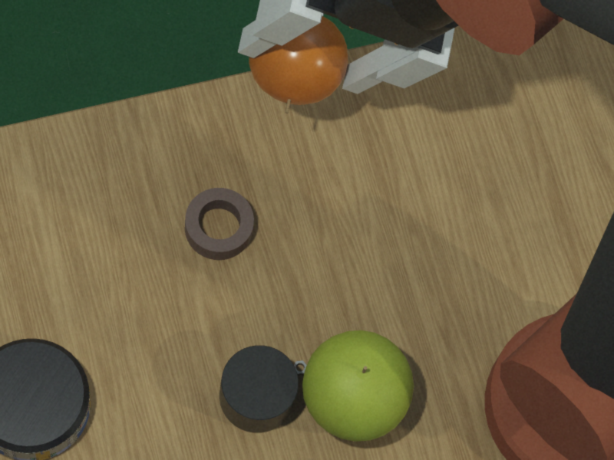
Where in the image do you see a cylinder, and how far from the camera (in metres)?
(258, 389), 1.336 metres

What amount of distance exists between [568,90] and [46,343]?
0.466 m

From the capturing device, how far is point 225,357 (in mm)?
1383

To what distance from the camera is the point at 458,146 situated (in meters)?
1.459

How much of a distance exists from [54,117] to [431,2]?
0.415 m

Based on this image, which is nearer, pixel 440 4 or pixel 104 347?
pixel 440 4

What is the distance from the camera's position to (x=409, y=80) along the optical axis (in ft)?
4.255

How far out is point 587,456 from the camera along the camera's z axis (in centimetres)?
126.7

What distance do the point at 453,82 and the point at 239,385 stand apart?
1.039 ft

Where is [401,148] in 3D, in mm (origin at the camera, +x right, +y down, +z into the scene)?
(74, -64, 1454)

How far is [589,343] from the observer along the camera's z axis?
1.177 meters

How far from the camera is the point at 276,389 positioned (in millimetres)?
1337

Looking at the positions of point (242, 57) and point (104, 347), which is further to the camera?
point (242, 57)

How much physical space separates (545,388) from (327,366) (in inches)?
6.45

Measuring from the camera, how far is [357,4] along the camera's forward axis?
118.8 centimetres

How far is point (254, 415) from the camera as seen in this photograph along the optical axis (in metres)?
1.329

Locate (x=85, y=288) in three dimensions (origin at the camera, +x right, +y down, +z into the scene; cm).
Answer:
(-16.7, 4.4, 139.2)

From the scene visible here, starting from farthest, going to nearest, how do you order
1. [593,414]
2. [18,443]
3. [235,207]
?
[235,207] > [18,443] > [593,414]
